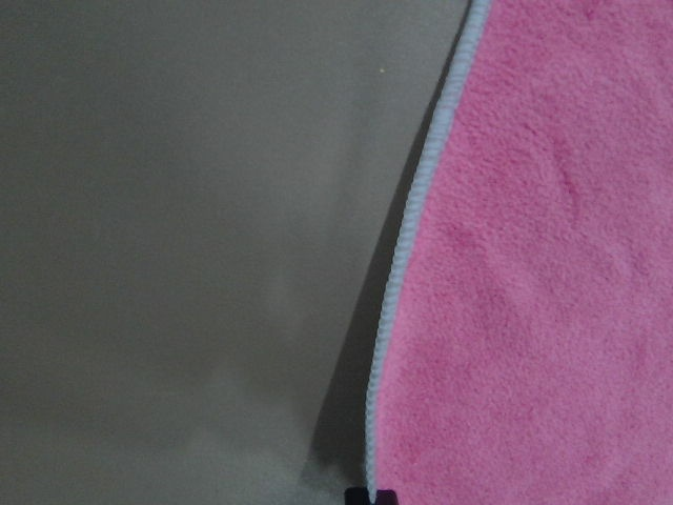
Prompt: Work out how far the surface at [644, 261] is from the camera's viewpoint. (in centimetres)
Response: 19.1 cm

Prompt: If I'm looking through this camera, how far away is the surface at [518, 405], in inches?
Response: 7.3 in

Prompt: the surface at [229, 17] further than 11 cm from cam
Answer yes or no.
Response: Yes

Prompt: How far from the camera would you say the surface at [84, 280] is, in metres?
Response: 0.145 m

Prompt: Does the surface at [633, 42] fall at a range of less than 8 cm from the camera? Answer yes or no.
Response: No

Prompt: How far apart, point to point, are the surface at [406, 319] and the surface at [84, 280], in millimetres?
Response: 103 mm

